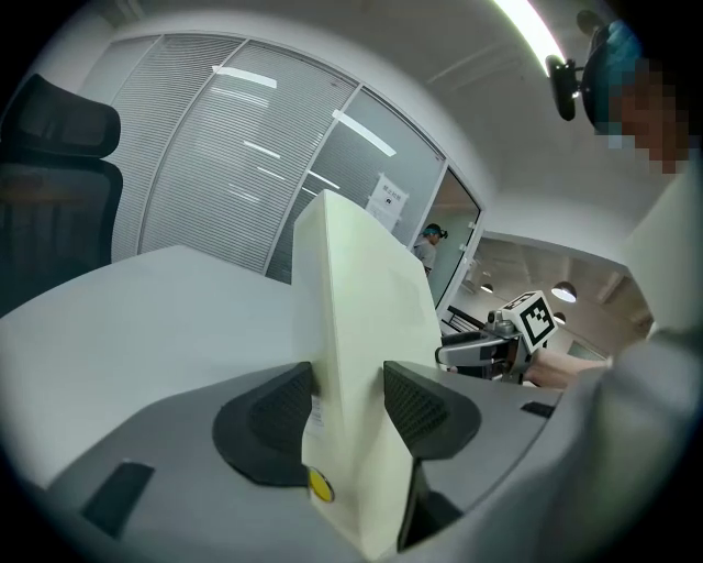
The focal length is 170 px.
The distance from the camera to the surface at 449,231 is 2.00 m.
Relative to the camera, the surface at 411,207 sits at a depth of 1.41 m.
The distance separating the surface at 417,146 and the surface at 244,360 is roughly 1.93 m.
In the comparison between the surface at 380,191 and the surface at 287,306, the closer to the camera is the surface at 287,306.
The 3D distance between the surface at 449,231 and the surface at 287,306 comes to 2.26 m.
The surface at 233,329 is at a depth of 0.33 m.
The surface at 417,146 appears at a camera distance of 1.25 m.
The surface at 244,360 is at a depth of 0.27 m.
